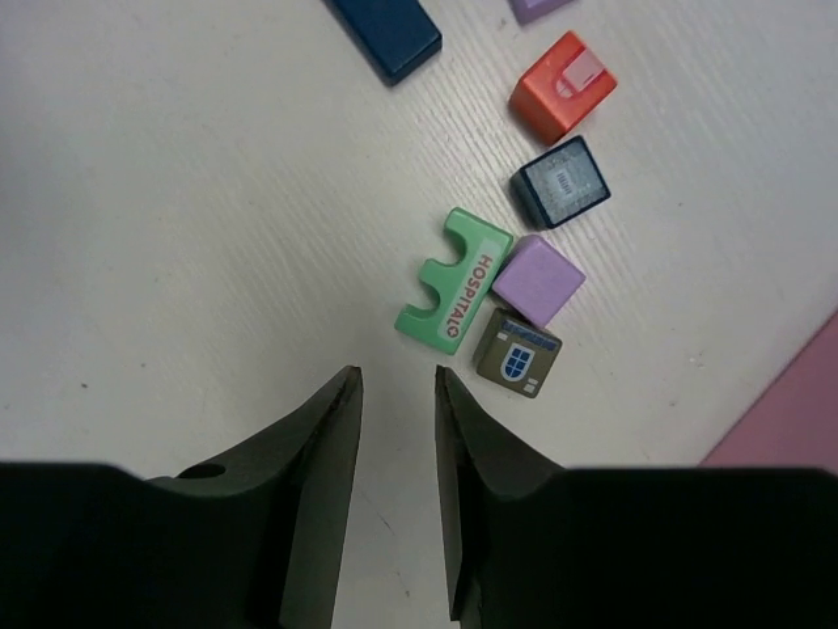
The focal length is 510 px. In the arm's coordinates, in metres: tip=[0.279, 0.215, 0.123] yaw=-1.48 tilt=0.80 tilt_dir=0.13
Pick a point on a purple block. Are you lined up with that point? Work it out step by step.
Purple block: at (540, 281)
Spot straight below the gripper: (411, 343)
Error right in the picture ≈ 0.056 m
Error up in the picture ≈ 0.029 m
Picture right, in the arm's axes = (cos(yaw), sin(yaw)) = (cos(-1.48), sin(-1.48)) = (0.091, -0.996)
Picture up, in the arm's axes = (-sin(yaw), cos(yaw)) = (0.996, 0.091)
Move = error right × picture right + error up × picture up = 0.056 × (0.091, -0.996) + 0.029 × (0.996, 0.091) = (0.034, -0.053) m
Goal = tip + move = (0.279, 0.215) + (0.034, -0.053) = (0.313, 0.162) m
Length of the move = √(0.034² + (-0.053)²) = 0.063 m
Lined up (within 0.02 m)? 0.063 ≥ 0.02, so no
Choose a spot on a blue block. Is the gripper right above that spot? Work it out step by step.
Blue block: at (394, 32)
Spot straight below the gripper: (411, 343)
Error right in the picture ≈ -0.009 m
Error up in the picture ≈ 0.136 m
Picture right, in the arm's axes = (cos(yaw), sin(yaw)) = (cos(-1.48), sin(-1.48)) = (0.091, -0.996)
Picture up, in the arm's axes = (-sin(yaw), cos(yaw)) = (0.996, 0.091)
Move = error right × picture right + error up × picture up = -0.009 × (0.091, -0.996) + 0.136 × (0.996, 0.091) = (0.135, 0.021) m
Goal = tip + move = (0.279, 0.215) + (0.135, 0.021) = (0.414, 0.236) m
Length of the move = √(0.135² + 0.021²) = 0.137 m
Lined up (within 0.02 m)? 0.137 ≥ 0.02, so no
